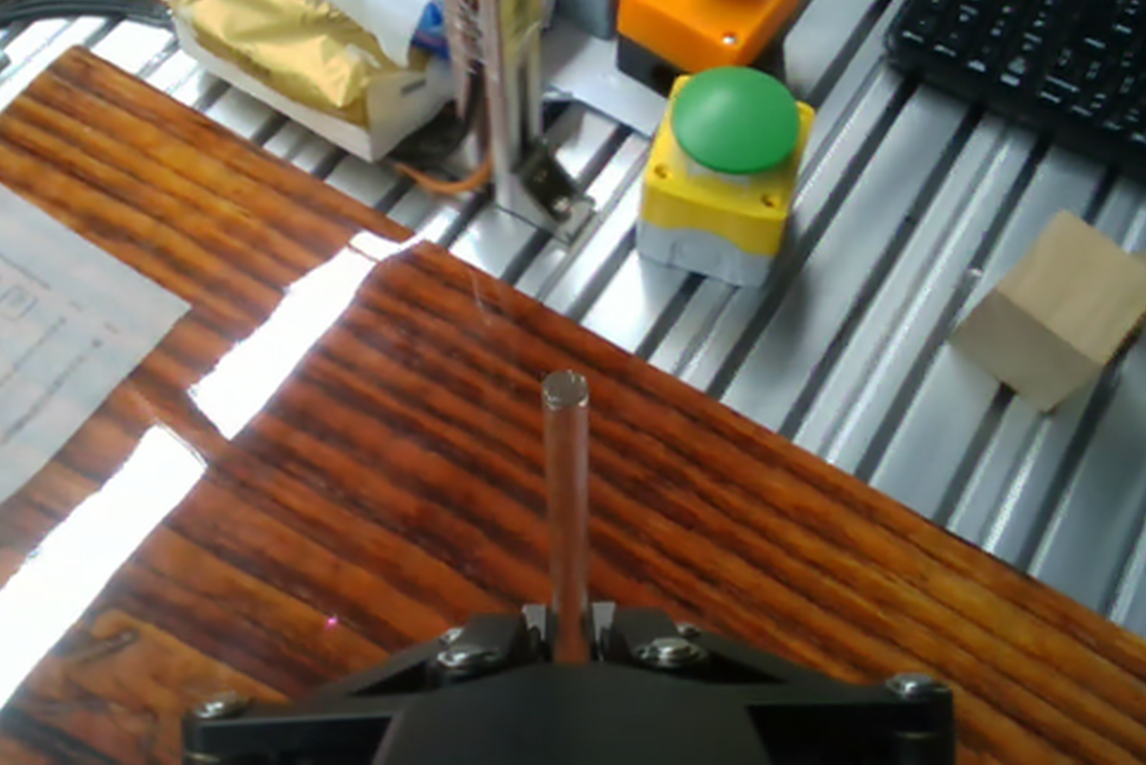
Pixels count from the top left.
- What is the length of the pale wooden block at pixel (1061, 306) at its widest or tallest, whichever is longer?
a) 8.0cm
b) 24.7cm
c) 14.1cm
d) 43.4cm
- a
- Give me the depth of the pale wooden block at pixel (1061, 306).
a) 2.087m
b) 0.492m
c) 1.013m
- b
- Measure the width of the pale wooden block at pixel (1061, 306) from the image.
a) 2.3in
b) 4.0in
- a
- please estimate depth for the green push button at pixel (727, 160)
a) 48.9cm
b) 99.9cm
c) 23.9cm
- a
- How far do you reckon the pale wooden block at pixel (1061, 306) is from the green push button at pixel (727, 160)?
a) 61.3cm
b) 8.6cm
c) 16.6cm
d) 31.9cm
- c
